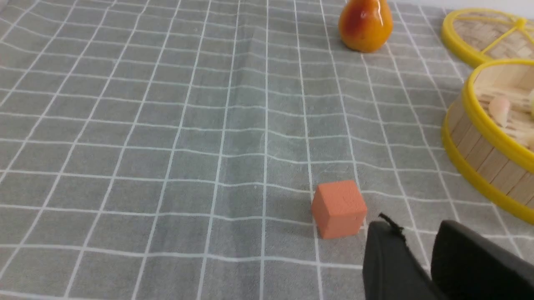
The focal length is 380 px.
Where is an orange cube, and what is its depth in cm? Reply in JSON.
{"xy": [339, 208], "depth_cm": 32.1}
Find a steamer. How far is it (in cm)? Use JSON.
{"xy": [488, 137], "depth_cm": 37.8}
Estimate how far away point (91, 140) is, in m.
0.389
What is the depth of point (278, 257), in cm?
31.8
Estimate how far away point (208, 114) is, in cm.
43.8
